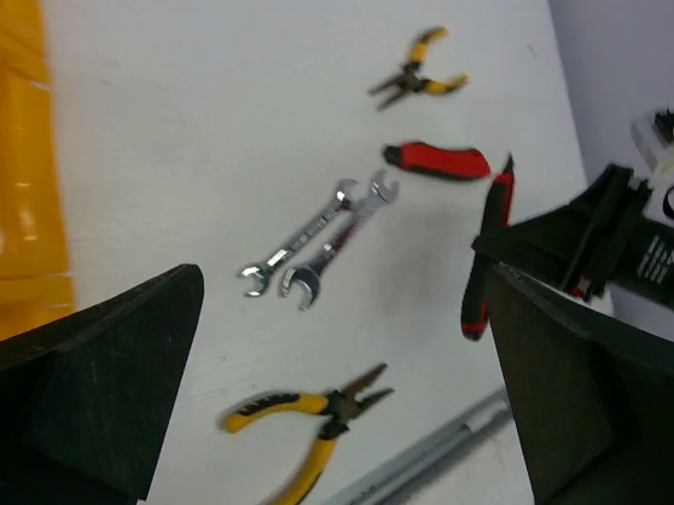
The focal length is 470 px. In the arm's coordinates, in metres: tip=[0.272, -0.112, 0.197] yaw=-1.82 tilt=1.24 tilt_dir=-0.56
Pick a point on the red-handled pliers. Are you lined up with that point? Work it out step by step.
Red-handled pliers: pixel (480, 261)
Where the gripper would land if it went straight down: (135, 305)
Offset right in the picture ~ 0.210 m
Offset up in the picture ~ 0.035 m
Picture right, in the arm's axes = (cos(yaw), sin(yaw)) = (cos(-1.82), sin(-1.82)) = (-0.247, -0.969)
Picture up, in the arm's axes = (-sin(yaw), cos(yaw)) = (0.969, -0.247)
Move = offset right * picture right + offset up * picture up = 0.210 * (-0.247, -0.969) + 0.035 * (0.969, -0.247) = (-0.018, -0.212) m
Goal = tip + move = (0.272, -0.112) + (-0.018, -0.212) = (0.254, -0.324) m
Length of the move = sqrt((-0.018)**2 + (-0.212)**2) = 0.213 m
Lined up (within 0.02 m)? 0.213 >= 0.02, so no
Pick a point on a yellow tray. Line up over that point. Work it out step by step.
Yellow tray: pixel (4, 167)
Where the gripper would land if it went straight down: (135, 305)
Offset right in the picture ~ -0.081 m
Offset up in the picture ~ 0.065 m
Picture right, in the arm's axes = (cos(yaw), sin(yaw)) = (cos(-1.82), sin(-1.82)) = (-0.247, -0.969)
Picture up, in the arm's axes = (-sin(yaw), cos(yaw)) = (0.969, -0.247)
Move = offset right * picture right + offset up * picture up = -0.081 * (-0.247, -0.969) + 0.065 * (0.969, -0.247) = (0.083, 0.062) m
Goal = tip + move = (0.272, -0.112) + (0.083, 0.062) = (0.355, -0.050) m
Length of the move = sqrt(0.083**2 + 0.062**2) = 0.104 m
Lined up before moving (within 0.02 m)? 0.104 >= 0.02, so no
